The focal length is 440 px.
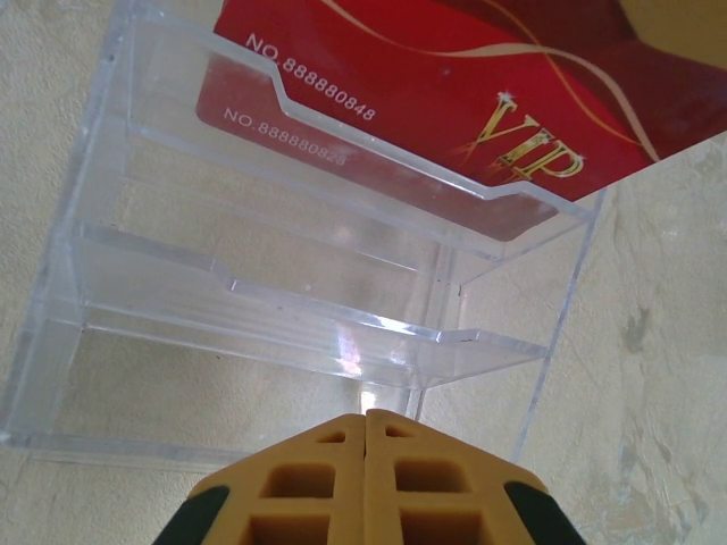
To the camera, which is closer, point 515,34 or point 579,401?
point 515,34

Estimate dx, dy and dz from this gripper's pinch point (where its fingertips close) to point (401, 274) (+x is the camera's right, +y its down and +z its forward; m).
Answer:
(0.013, -0.033, 0.052)

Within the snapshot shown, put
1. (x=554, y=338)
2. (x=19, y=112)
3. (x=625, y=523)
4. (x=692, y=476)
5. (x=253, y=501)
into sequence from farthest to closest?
1. (x=692, y=476)
2. (x=625, y=523)
3. (x=554, y=338)
4. (x=19, y=112)
5. (x=253, y=501)

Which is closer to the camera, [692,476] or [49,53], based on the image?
[49,53]

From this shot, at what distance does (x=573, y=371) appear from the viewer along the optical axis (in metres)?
0.180

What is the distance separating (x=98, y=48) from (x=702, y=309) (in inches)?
10.80

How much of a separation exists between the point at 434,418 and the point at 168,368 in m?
0.087

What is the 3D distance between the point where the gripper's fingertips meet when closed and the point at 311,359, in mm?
42

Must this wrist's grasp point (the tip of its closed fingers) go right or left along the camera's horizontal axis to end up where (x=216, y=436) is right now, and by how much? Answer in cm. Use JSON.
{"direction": "left", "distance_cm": 4.0}

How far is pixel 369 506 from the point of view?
0.059 metres

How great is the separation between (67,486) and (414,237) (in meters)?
0.117

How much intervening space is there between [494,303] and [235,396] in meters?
0.096

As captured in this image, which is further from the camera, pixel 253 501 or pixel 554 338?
pixel 554 338

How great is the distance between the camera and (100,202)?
4.25 inches

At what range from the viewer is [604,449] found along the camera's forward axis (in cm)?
18.7

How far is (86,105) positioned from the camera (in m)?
0.108

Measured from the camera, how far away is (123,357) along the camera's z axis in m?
0.111

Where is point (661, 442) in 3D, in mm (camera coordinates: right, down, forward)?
(141, 80, 204)

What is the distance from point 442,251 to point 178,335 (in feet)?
0.288

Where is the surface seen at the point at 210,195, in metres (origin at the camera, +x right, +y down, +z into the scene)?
(-0.040, -0.020, 0.121)

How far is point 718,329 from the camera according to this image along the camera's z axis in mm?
227

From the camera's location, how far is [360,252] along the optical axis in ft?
0.458

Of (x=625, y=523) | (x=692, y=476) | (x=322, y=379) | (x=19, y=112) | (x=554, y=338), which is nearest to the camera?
(x=19, y=112)

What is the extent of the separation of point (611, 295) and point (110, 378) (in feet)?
0.628

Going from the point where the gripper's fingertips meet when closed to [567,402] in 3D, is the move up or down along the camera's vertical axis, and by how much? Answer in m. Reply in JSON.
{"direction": "down", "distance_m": 0.020}

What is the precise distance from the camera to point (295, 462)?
0.237ft

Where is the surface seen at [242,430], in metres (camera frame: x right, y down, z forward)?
(-0.032, 0.045, 0.123)
